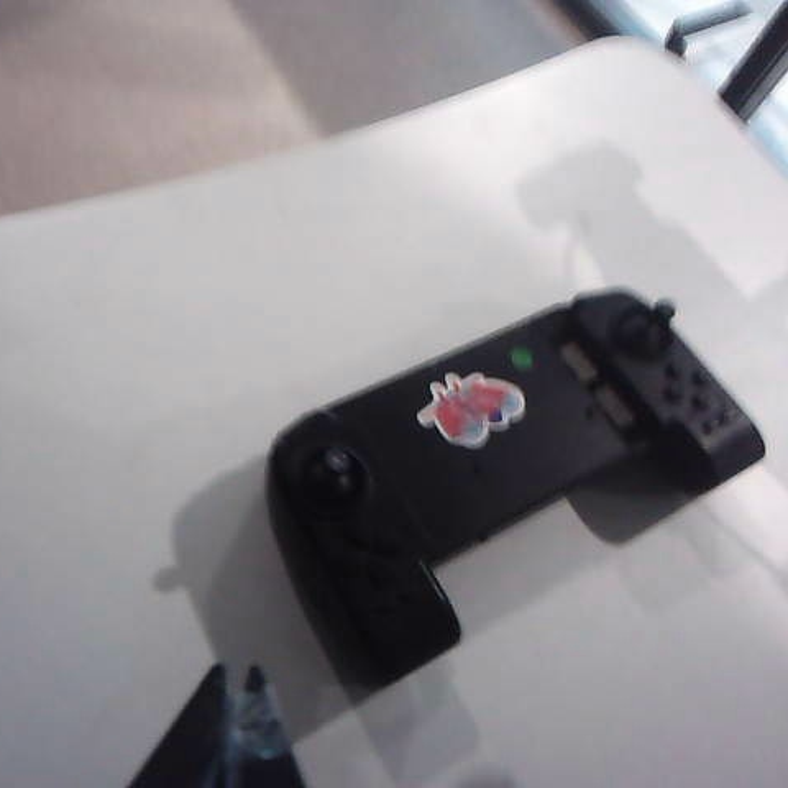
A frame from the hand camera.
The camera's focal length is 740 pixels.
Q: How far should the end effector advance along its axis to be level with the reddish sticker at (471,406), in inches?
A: 9
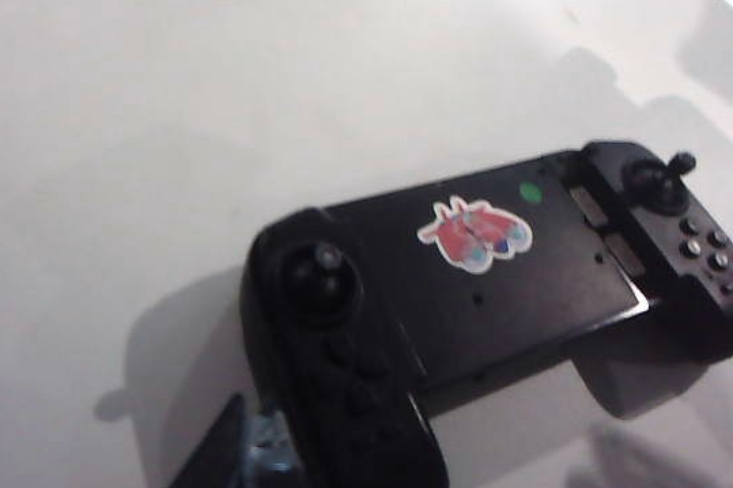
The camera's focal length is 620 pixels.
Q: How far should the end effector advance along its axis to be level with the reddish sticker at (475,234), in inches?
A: 6
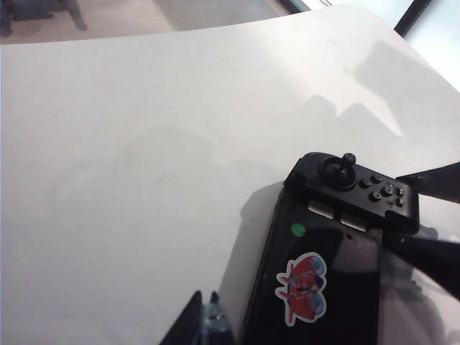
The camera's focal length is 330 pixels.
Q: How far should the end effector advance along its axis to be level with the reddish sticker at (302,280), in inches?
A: 3
